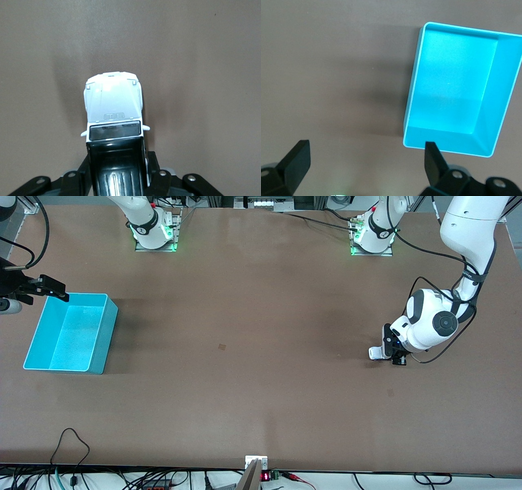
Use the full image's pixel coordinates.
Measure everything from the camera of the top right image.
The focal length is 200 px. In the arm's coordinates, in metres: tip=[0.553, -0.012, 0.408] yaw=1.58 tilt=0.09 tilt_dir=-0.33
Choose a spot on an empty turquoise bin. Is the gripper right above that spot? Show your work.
Empty turquoise bin: pixel (507, 100)
Spot straight below the gripper: (381, 67)
Offset right in the picture ≈ 0.310 m
Offset up in the picture ≈ -0.068 m
Picture right, in the arm's axes = (cos(yaw), sin(yaw)) = (cos(1.58), sin(1.58)) = (-0.009, 1.000)
Picture up, in the arm's axes = (-sin(yaw), cos(yaw)) = (-1.000, -0.009)
Move = offset right × picture right + offset up × picture up = 0.310 × (-0.009, 1.000) + (-0.068) × (-1.000, -0.009) = (0.065, 0.311) m
New position = tip + move = (0.553, -0.012) + (0.065, 0.311) = (0.618, 0.299) m
Distance to move = √(0.065² + 0.311²) = 0.318 m
Lined up (within 0.02 m)? 0.318 ≥ 0.02, so no
